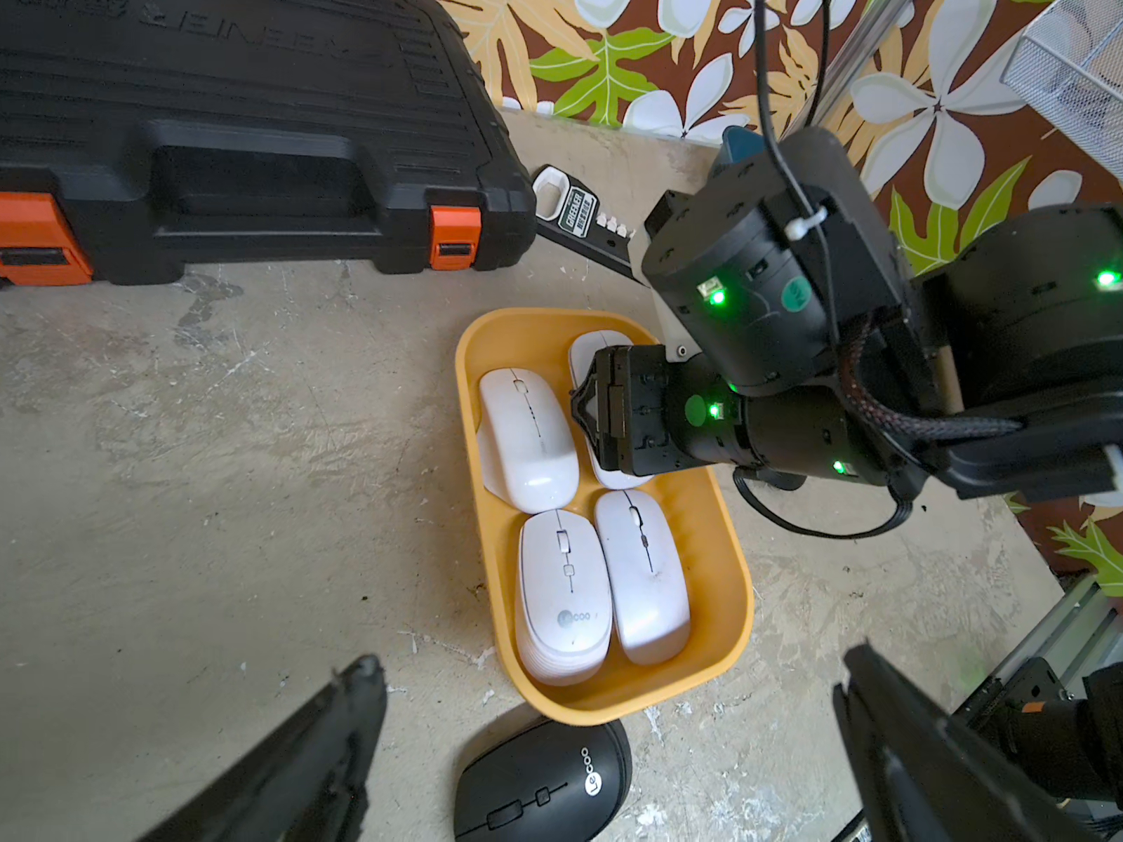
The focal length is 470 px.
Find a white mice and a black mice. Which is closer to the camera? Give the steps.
White mice: pixel (527, 451), depth ~ 31.9 cm
Black mice: pixel (546, 787), depth ~ 24.2 cm
Depths: 24.2 < 31.9
Closer to the camera: black mice
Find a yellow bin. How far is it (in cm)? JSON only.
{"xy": [523, 337], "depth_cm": 35.2}
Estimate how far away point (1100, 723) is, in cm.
33.6
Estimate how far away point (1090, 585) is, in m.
0.579
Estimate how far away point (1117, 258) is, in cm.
13.9
